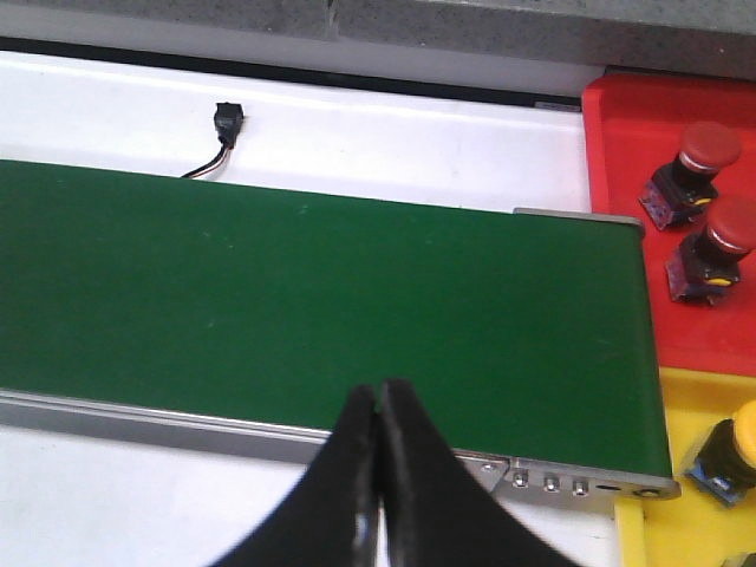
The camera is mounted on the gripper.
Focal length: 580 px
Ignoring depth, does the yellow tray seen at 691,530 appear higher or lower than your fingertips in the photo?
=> In the photo, the yellow tray seen at 691,530 appears lower than the fingertips.
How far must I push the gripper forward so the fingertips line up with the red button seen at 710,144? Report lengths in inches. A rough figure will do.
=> Looks like 11in.
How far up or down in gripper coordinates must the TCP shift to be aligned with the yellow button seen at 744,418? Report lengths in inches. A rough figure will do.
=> The TCP, moving up or down in the gripper frame to center on the yellow button seen at 744,418, needs to go 4in down.
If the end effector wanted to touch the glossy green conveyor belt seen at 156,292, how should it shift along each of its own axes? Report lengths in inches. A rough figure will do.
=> The gripper should go 5in left, 2in down and 8in forward.
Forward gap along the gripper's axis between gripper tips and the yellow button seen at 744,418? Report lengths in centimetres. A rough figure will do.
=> 14cm in the pointing direction.
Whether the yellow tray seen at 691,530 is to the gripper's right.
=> Yes
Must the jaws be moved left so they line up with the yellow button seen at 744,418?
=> No
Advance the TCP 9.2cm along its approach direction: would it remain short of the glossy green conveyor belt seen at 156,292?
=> Yes
